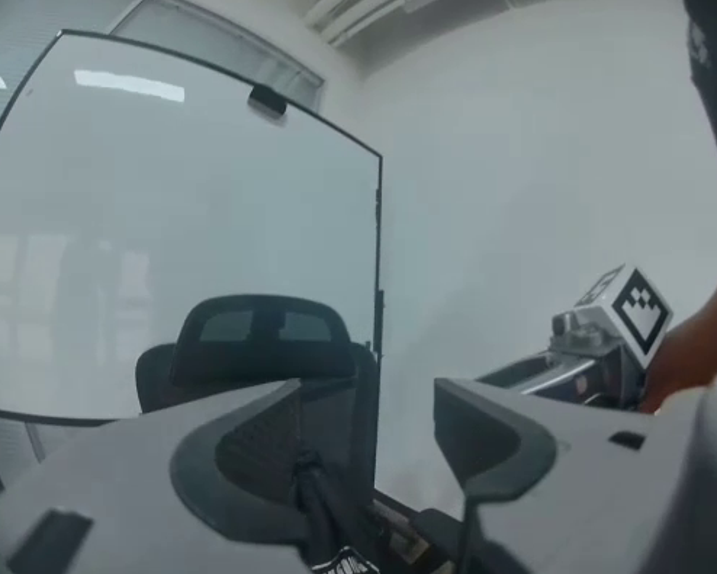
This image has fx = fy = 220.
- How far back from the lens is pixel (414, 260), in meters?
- 0.87m.
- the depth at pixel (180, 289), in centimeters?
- 40cm.
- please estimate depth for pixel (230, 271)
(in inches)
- 19in.
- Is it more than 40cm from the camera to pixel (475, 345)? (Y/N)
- Y.
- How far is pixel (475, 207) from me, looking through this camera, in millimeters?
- 701mm.
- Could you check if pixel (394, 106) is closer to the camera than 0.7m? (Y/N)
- N.
